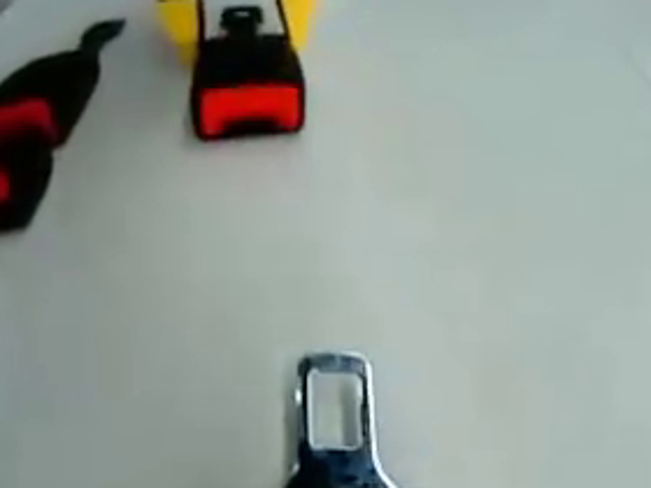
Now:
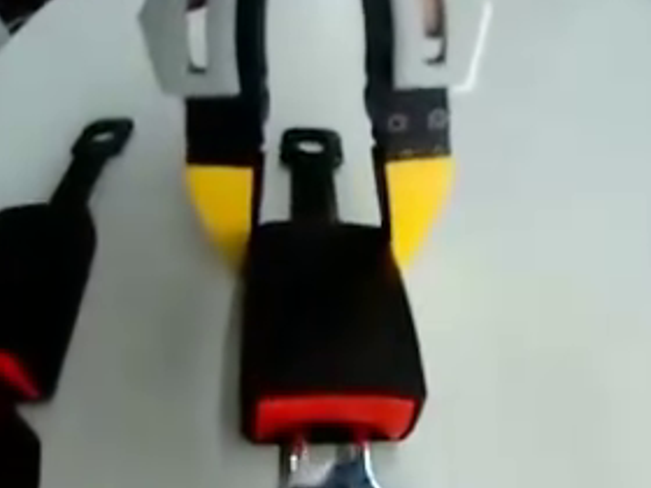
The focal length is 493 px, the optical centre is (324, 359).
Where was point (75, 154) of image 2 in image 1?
[84, 39]
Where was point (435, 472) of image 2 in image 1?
[325, 158]
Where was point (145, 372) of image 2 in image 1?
[129, 127]
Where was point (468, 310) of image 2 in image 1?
[357, 86]
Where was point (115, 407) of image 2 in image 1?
[106, 145]
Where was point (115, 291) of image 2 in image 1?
[111, 96]
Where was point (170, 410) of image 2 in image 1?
[144, 141]
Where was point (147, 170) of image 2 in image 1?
[135, 41]
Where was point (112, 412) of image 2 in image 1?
[105, 147]
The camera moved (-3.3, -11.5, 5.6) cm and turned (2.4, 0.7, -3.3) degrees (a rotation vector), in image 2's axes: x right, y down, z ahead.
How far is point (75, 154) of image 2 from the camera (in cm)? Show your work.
Same point in image 1: (84, 39)
Lens distortion: too large to triangulate
Depth by eye ~ 19.9 cm
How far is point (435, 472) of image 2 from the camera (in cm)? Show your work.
Same point in image 1: (325, 158)
Lens distortion: too large to triangulate
Depth by eye ~ 15.0 cm
